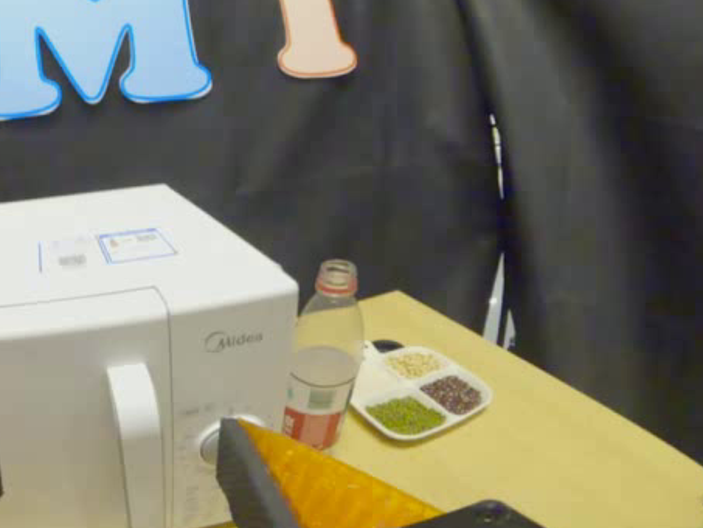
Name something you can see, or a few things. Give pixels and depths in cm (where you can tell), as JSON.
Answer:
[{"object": "vertical door handle", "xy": [137, 432], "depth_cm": 23.4}, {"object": "clear bottle", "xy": [325, 359]}, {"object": "round knob", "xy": [211, 446]}]

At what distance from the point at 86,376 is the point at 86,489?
11.6 centimetres

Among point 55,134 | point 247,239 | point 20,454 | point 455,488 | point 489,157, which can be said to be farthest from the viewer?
point 489,157

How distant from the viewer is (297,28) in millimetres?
818

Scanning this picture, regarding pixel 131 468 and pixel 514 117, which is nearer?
pixel 131 468

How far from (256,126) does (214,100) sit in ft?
0.30

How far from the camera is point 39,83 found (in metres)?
0.55

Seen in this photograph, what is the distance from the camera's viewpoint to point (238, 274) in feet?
0.98

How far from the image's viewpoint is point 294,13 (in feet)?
2.65

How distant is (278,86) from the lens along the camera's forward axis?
815 mm

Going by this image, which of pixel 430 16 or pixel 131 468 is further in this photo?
pixel 430 16

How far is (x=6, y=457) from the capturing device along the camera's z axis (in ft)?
0.74

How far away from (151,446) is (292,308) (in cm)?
12.2

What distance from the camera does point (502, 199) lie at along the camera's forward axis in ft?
3.69

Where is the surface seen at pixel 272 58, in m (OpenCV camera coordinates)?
(-0.112, -0.401, 0.797)

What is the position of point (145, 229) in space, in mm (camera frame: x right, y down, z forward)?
(-161, -31, 364)

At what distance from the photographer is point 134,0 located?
2.023ft

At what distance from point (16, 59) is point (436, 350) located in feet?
2.54
